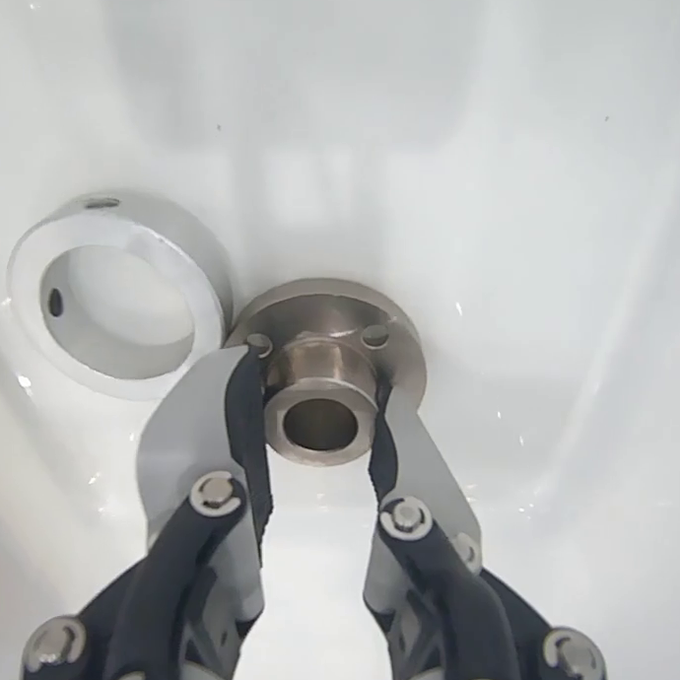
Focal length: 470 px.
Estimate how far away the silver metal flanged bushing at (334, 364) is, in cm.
11.8
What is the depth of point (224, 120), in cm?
9.6
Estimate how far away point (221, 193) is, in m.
0.106
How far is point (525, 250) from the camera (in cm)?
10.9
